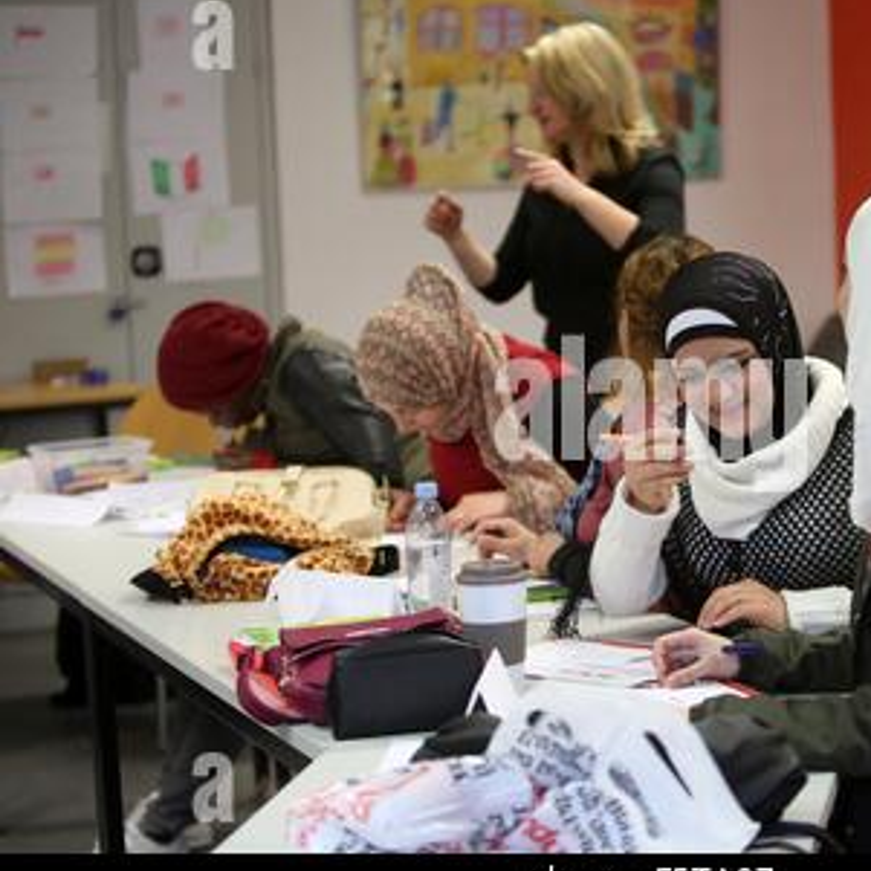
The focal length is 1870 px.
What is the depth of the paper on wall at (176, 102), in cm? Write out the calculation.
Endpoints: (126, 106), (225, 106)
True size ≈ 31.3 cm
Size in the image = 225 - 126 = 99 px
Depth = focal length · true size / size in the image = 1870 · 31.3 / 99 = 591.2 cm
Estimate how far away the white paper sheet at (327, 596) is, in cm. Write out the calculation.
Endpoints: (266, 598), (401, 587)
True size ≈ 19.9 cm
Size in the image = √((401 - 266)² + (598 - 587)²) = 135 px
Depth = focal length · true size / size in the image = 1870 · 19.9 / 135 = 275.7 cm
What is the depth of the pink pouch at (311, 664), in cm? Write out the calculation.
Endpoints: (232, 664), (461, 634)
True size ≈ 29.4 cm
Size in the image = √((461 - 232)² + (664 - 634)²) = 231 px
Depth = focal length · true size / size in the image = 1870 · 29.4 / 231 = 238.0 cm
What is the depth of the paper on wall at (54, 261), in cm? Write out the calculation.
Endpoints: (4, 261), (106, 261)
True size ≈ 31.9 cm
Size in the image = 106 - 4 = 102 px
Depth = focal length · true size / size in the image = 1870 · 31.9 / 102 = 584.8 cm
